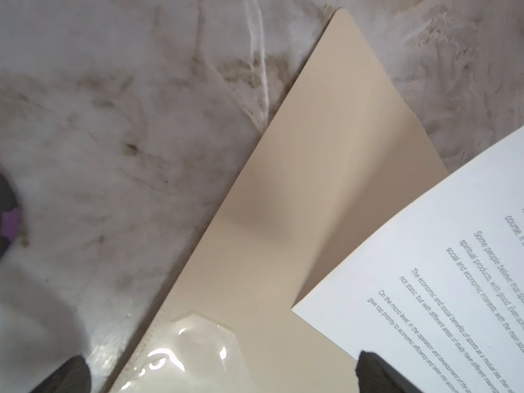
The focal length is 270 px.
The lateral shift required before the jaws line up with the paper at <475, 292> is 5.2 inches to the right.
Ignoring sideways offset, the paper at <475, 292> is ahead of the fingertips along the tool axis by 1.9 inches.
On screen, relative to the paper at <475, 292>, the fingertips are lower.
